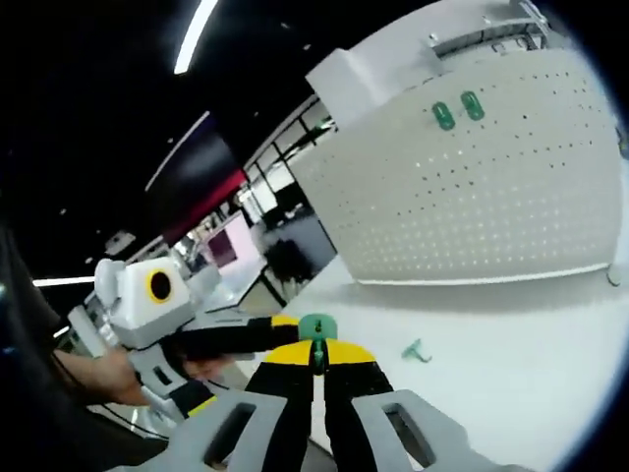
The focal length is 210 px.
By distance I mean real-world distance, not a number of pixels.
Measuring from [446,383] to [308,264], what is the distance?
2659mm

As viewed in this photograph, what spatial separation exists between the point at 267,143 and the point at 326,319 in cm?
517.7

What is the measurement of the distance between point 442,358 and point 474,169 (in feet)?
0.97

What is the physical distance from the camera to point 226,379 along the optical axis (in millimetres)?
446

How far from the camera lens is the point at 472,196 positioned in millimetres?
261

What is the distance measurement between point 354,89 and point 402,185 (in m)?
2.61

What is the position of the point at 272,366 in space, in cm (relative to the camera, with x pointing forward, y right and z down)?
(7.4, -1.9, 5.1)

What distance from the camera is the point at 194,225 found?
79.8 centimetres

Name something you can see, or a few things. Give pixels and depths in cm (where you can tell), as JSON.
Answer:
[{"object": "loose green hook", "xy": [414, 349], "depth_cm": 29.0}, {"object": "table", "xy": [511, 383]}, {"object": "green hook assembly", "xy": [314, 328], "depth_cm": 12.4}, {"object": "white perforated mounting plate", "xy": [473, 197], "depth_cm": 26.2}]

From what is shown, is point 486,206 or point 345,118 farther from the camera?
point 345,118

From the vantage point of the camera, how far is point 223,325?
16.5 cm

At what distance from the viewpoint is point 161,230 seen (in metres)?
0.84

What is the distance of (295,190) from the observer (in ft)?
10.10

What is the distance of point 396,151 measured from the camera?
0.31 meters

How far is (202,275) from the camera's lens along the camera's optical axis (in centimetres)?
357.0

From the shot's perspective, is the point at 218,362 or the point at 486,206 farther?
the point at 486,206

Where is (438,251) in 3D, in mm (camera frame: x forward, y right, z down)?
(361, 237, 15)

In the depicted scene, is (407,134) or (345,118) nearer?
(407,134)
